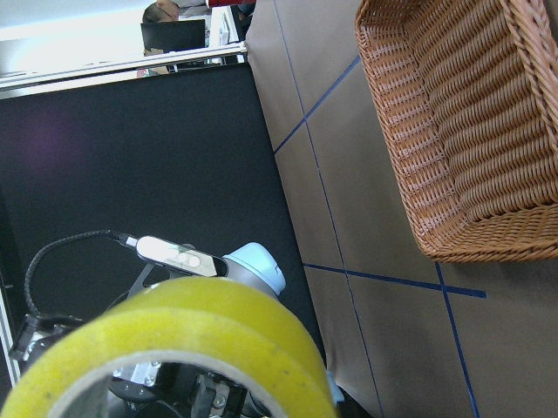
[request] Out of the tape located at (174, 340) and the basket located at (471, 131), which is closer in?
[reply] the tape
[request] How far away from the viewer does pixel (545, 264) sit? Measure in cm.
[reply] ~42.1cm
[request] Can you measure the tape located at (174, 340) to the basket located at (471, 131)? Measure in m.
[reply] ~0.463m
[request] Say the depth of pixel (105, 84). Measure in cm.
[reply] ~132.3cm
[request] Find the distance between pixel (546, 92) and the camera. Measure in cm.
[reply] ~30.3cm
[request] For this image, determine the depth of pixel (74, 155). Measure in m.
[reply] ~1.290m
